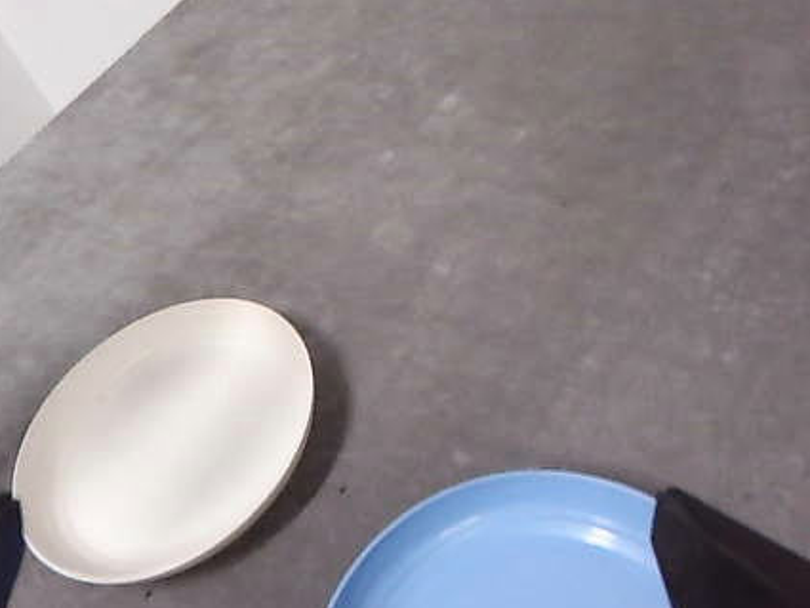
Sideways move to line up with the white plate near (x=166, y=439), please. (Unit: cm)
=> 10.8 cm left
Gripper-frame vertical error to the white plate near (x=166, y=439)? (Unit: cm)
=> 20.1 cm down
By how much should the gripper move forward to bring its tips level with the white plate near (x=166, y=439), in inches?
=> 14.7 in
